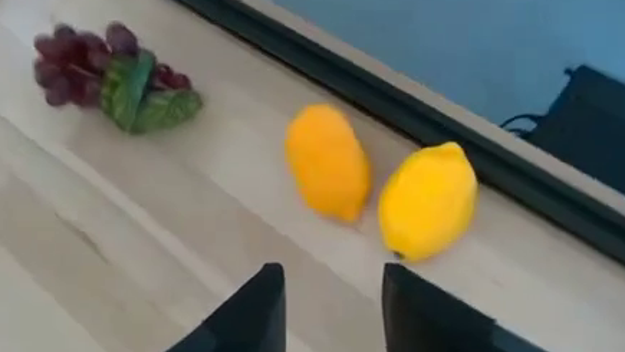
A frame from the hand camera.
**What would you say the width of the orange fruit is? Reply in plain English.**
For the orange fruit, the width is 4.5cm.

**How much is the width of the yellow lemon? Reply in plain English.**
A grasp on the yellow lemon requires a jaw opening of about 5.8cm.

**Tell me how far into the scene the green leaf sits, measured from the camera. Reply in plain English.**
The camera sees the green leaf at a depth of 30.8cm.

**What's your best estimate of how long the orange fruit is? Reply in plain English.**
The true length of the orange fruit, not its pixel size, is 7.6cm.

